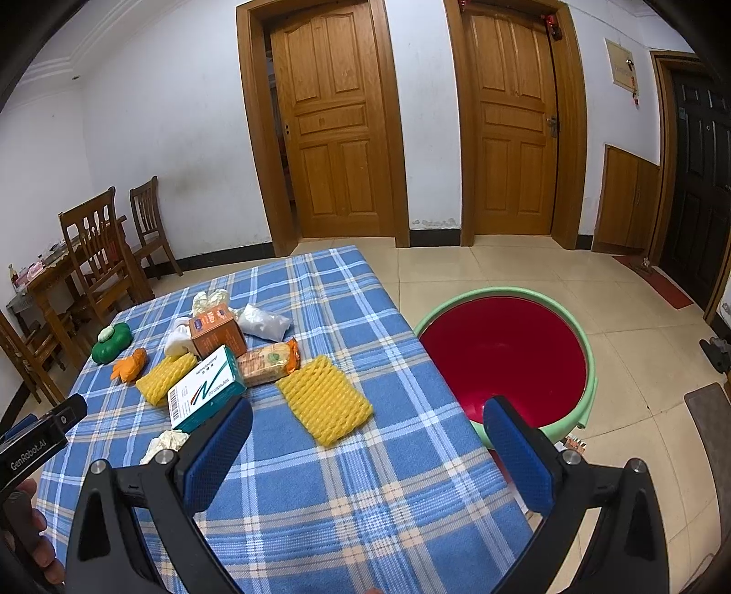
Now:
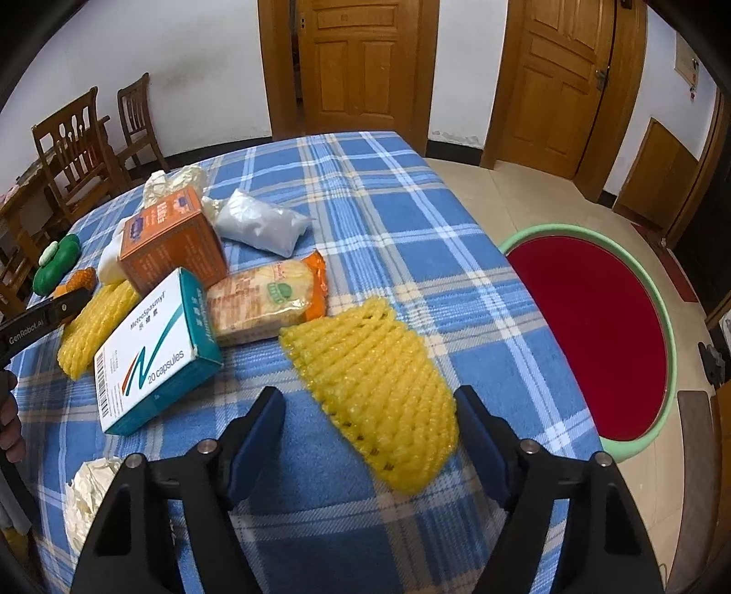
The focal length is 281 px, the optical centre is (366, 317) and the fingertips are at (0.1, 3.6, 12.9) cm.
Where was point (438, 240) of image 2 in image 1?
[366, 323]
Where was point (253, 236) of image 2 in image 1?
[259, 331]
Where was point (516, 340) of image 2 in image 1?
[404, 370]
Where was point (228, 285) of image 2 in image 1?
[248, 355]
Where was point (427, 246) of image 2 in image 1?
[358, 328]
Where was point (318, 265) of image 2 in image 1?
[294, 344]
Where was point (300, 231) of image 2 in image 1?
[286, 327]
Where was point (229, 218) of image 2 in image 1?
[245, 321]
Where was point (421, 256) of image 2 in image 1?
[353, 334]
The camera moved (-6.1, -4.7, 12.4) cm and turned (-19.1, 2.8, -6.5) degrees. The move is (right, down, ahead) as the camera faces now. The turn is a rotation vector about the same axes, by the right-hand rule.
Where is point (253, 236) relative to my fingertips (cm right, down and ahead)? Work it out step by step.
Match in image 1: (259, 331)
Lens distortion: too large to triangulate
Depth by eye ≈ 16.9 cm
Right of the camera ≈ -7.4 cm
Down from the camera ≈ -5.3 cm
From the fingertips = (right, down, depth) − fingertips = (-7.4, -5.3, 16.9) − (0.1, 3.6, 12.9) = (-7.5, -8.9, 4.0) cm
Between the fingers? no
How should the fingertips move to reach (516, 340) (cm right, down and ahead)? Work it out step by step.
Match in image 1: (404, 370)
Lens distortion: too large to triangulate
Depth by eye ≈ 13.8 cm
Right of the camera ≈ 8.2 cm
Down from the camera ≈ 1.2 cm
From the fingertips = (right, down, depth) − fingertips = (8.2, 1.2, 13.8) − (0.1, 3.6, 12.9) = (8.1, -2.4, 0.9) cm
Between the fingers? no
